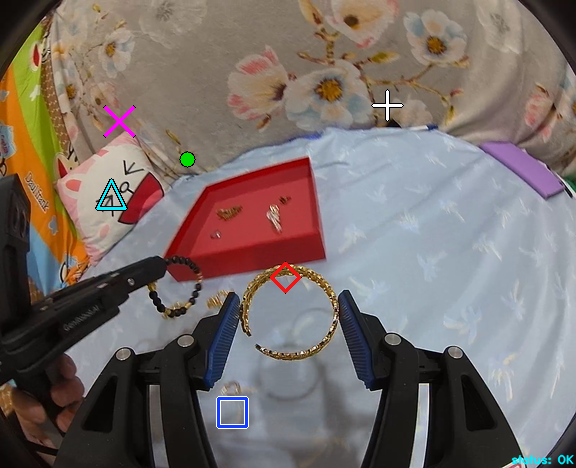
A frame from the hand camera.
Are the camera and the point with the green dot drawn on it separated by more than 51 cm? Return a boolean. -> True
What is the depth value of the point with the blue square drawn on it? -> 16.6 cm.
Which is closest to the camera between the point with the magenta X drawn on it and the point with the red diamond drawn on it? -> The point with the red diamond drawn on it.
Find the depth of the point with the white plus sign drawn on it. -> 45.9 cm.
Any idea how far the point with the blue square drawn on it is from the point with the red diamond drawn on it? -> 17.5 cm.
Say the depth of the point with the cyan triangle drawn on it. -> 50.4 cm.
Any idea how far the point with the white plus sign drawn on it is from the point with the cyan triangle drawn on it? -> 81.9 cm.
